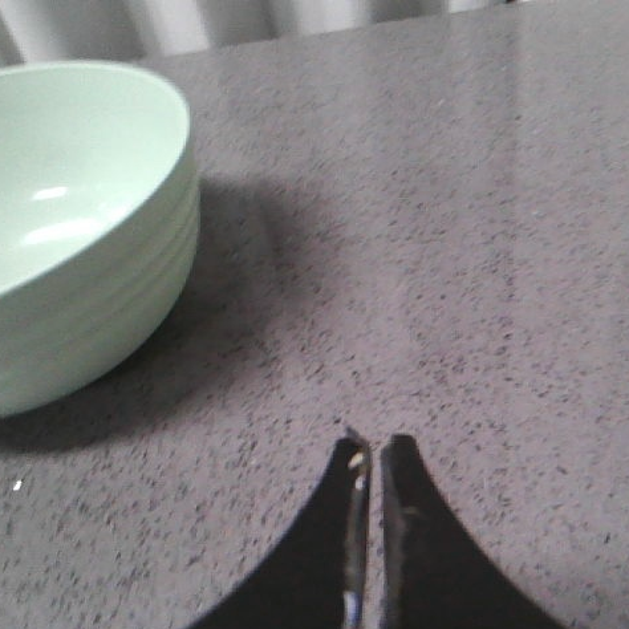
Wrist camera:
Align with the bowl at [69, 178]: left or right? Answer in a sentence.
With respect to the fingers, the bowl is located on the left.
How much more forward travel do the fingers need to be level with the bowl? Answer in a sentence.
For the fingertips to be even with the bowl, the arm must advance 10.3in.
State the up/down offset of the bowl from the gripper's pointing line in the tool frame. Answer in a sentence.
In the gripper's frame, the bowl sits relative to its pointing line, up or down, at 0.4in up.
